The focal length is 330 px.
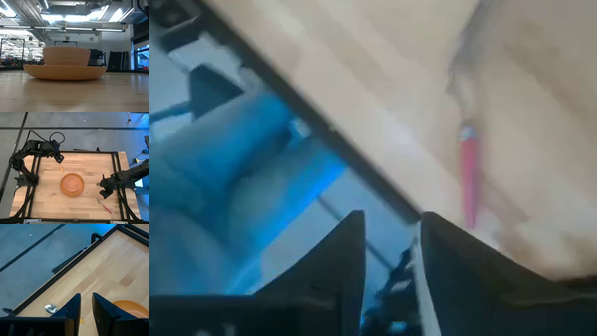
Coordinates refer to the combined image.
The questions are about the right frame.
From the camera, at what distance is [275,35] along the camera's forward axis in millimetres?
280

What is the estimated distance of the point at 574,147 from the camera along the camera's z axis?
0.673ft

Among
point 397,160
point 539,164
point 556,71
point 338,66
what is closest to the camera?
point 556,71

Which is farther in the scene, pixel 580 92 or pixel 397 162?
pixel 397 162

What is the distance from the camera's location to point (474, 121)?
0.231 m

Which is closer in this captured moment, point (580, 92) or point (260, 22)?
point (580, 92)

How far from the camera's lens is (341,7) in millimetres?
229

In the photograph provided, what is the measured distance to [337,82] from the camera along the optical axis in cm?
27.7

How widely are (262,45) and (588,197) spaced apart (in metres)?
0.290

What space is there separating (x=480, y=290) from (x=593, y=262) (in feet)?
0.806

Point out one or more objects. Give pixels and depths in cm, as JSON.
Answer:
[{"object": "fork", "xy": [468, 180], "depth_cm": 26.8}]

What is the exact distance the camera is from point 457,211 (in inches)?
11.78

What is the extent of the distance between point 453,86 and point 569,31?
0.237ft

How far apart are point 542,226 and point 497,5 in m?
0.169

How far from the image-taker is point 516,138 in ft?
0.727

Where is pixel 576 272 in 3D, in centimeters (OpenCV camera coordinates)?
(16.8, 8.7, 27.0)

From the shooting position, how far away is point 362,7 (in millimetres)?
221

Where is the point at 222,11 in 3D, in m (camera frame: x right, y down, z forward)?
(-0.137, -0.143, 0.295)
